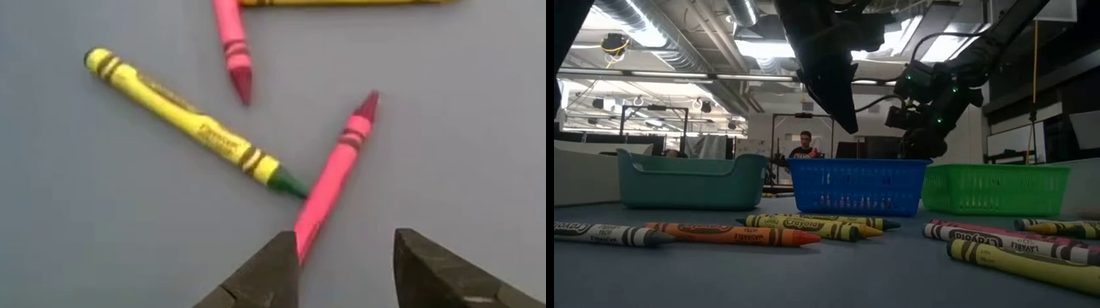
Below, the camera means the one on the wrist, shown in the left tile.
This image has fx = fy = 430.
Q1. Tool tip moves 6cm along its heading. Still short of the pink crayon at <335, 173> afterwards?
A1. Nope

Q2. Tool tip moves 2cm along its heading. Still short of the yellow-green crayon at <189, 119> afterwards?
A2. Yep

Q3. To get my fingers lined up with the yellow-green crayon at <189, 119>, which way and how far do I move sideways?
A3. 4.9cm to the left

